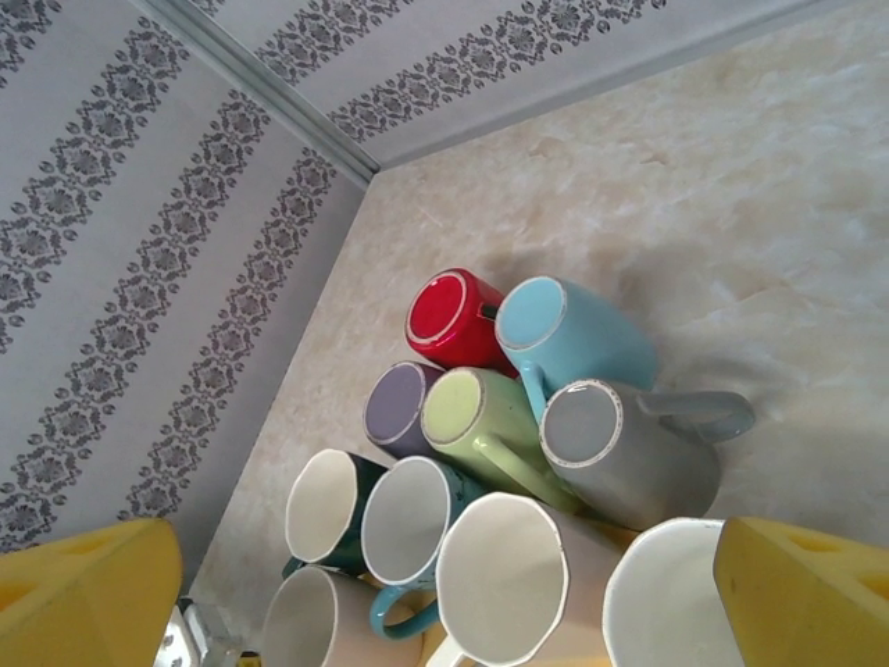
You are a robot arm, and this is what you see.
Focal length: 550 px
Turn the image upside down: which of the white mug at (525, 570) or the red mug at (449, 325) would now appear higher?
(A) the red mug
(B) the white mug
(B)
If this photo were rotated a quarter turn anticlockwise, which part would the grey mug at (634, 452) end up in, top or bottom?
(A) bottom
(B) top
(B)
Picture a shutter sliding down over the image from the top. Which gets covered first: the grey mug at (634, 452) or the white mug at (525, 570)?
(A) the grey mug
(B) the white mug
(A)
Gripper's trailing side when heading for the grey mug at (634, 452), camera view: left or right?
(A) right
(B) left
(B)
